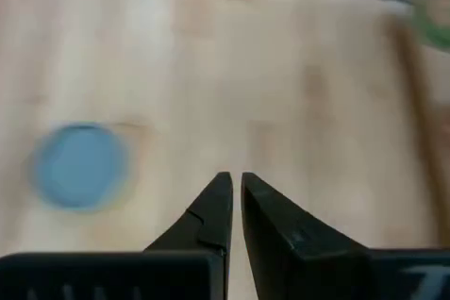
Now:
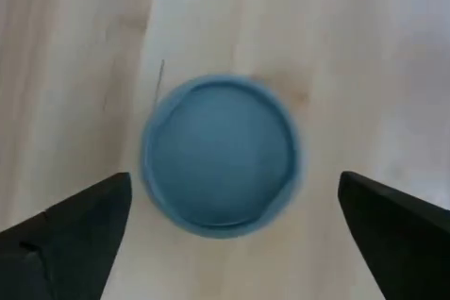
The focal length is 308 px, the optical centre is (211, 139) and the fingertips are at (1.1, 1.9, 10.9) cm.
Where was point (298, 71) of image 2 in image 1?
[140, 112]
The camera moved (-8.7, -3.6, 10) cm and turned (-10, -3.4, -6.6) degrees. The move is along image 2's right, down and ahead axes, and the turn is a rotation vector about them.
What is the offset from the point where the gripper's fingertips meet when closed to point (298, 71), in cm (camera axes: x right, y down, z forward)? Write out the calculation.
Match in image 1: (140, 112)
Lens distortion: small
Without the rotation = (140, 112) rotated by (10, 3.4, 6.6) degrees = (164, 50)
Disparity in x = 164 - 298 = -134 px
Pixels from centre = 164 - 211 = -47 px
Depth = (focal length × move right - pixels from centre × move ahead) / disparity = (308 × (-8.7) - (-47) × 10) / (-134) = (-2679.6 - (-470)) / (-134) = -2209.6 / (-134) = 16.5 cm
Right of the camera = (x - centre x) × depth / focal length = (298 - 211) × 16.5 / 308 = 4.7 cm
Down from the camera = (y - centre y) × depth / focal length = (71 - 139) × 16.5 / 308 = -3.6 cm
From the fingertips = (right, down, depth) - fingertips = (4.7, -3.6, 16.5) - (1.1, 1.9, 10.9) = (3.6, -5.5, 5.6) cm
Would closing now pinch that exact spot? no
